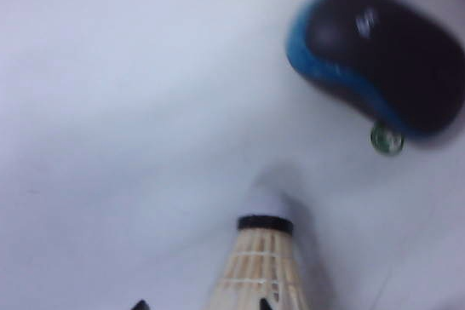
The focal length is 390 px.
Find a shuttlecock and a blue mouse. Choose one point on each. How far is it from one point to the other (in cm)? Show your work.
Shuttlecock: at (261, 270), depth ≈ 16.0 cm
Blue mouse: at (358, 42), depth ≈ 17.8 cm
Difference across the image ≈ 10.9 cm
Depth difference = 17.8 − 16.0 = 1.8 cm
Straight-line distance = √(difference across the image² + depth difference²) = √(10.9² + 1.8²) = 11.0 cm
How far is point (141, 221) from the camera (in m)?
0.20
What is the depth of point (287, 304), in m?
0.15
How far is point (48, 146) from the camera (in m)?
0.20
